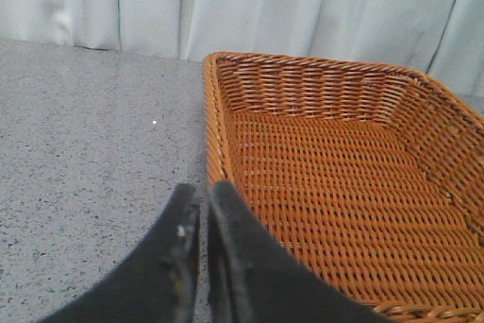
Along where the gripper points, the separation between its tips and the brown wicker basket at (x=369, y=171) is 10.6in.
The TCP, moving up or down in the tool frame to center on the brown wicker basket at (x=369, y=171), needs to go 5.0in down.
